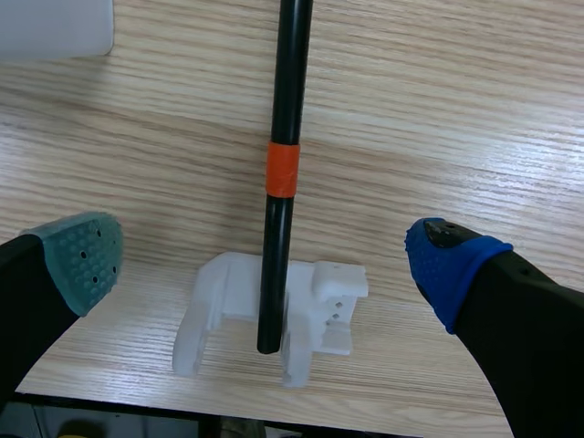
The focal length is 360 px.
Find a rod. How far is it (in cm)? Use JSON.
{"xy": [270, 260], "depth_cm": 16.1}
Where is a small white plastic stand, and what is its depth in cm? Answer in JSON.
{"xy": [323, 289], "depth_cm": 18.0}
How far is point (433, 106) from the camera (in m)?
0.16
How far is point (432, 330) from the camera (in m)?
0.22
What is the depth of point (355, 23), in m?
0.15
